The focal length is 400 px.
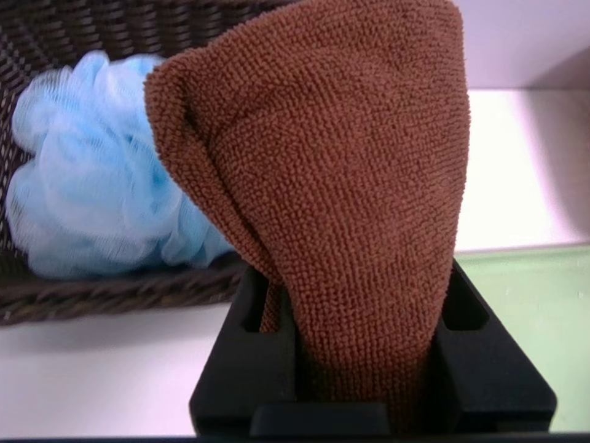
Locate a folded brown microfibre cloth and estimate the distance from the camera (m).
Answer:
(325,203), 0.069 m

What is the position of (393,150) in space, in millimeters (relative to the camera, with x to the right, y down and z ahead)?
(18, -13, 71)

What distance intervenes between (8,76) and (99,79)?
140 mm

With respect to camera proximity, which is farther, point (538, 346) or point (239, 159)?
point (538, 346)

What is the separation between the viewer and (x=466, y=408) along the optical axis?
63 mm

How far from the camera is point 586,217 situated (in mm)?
347

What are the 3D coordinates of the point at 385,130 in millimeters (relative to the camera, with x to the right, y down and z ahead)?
(16, -16, 70)

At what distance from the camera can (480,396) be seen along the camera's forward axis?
64 mm

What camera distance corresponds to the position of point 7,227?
10.73 inches

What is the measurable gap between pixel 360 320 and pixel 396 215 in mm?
20

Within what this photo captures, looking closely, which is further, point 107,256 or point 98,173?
point 107,256

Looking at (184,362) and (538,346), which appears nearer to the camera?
(184,362)

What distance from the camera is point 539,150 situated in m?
0.369

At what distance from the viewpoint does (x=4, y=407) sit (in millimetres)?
264

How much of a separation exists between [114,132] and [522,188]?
1.103 feet

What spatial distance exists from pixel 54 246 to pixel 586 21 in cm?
40.9

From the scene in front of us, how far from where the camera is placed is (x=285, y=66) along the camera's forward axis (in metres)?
0.069

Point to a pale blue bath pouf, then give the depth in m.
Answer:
(92, 197), 0.174 m

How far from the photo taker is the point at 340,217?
69 millimetres
